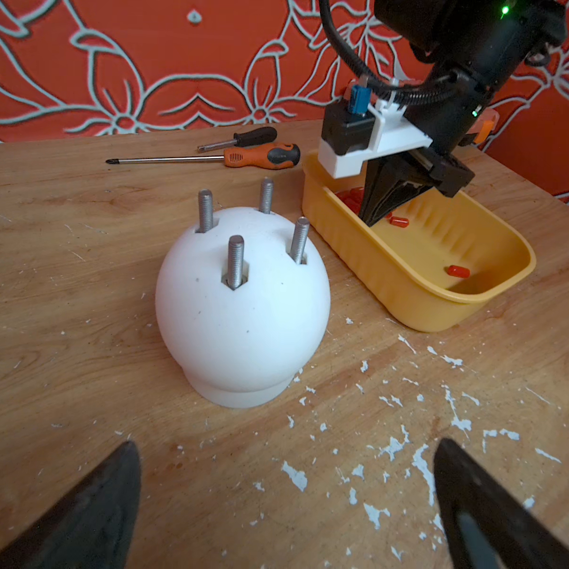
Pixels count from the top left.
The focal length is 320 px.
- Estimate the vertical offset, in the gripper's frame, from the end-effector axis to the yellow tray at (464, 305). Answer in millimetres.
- For the arm to point straight at the yellow tray at (464, 305), its up/down shift in the gripper's frame is 53 mm down.
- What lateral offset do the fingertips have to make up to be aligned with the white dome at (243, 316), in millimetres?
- 22 mm left to line up with the white dome at (243, 316).
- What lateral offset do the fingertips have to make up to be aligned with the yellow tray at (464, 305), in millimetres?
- 150 mm right to line up with the yellow tray at (464, 305).
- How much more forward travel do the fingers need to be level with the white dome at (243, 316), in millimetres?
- Approx. 79 mm.
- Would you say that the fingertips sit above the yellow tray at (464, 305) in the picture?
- No.
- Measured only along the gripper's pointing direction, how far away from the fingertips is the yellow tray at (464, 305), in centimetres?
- 16.4 cm in the pointing direction.
